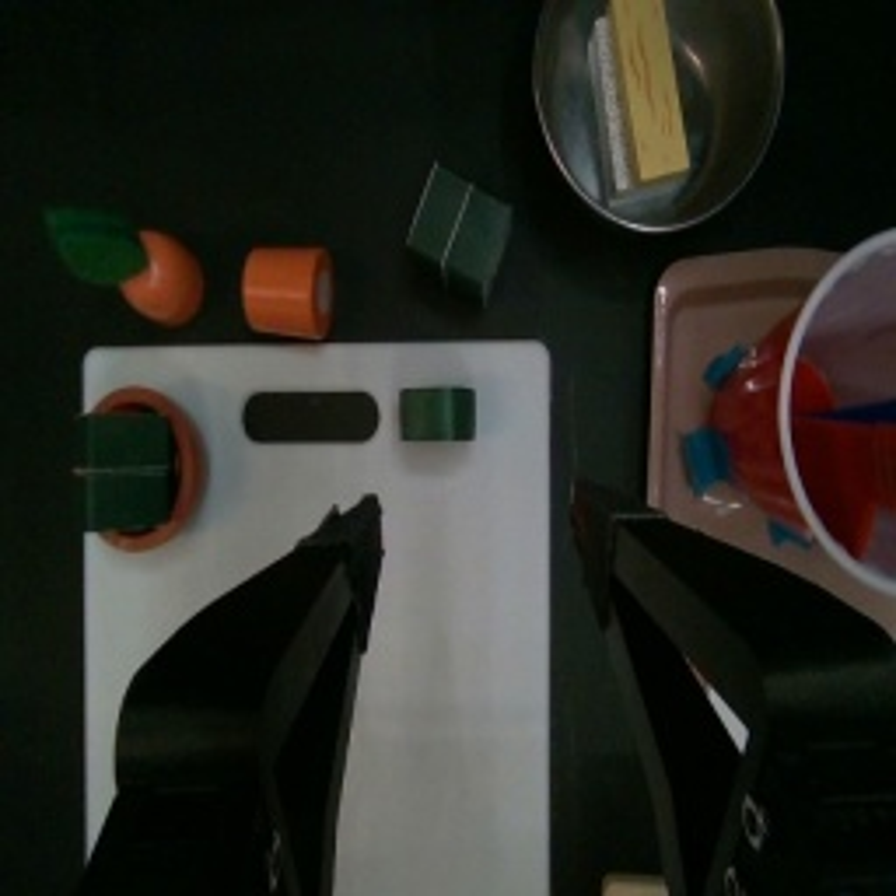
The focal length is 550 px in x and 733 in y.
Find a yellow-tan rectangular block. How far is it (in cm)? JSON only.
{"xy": [652, 103], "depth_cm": 27.8}
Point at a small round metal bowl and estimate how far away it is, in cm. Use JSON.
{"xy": [729, 57], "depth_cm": 28.2}
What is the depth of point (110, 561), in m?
0.325
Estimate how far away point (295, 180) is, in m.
0.323
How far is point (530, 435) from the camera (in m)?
0.313
